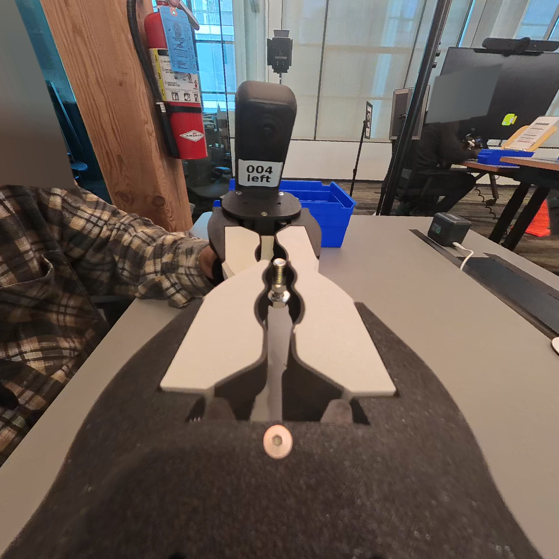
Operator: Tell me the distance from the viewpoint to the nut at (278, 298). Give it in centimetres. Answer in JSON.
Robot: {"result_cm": 14}
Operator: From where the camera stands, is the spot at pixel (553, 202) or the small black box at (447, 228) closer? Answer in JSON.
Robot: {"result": "small black box at (447, 228)"}
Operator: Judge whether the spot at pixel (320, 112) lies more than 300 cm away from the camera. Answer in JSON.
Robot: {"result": true}
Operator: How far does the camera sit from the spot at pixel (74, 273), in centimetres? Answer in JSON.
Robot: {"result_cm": 34}
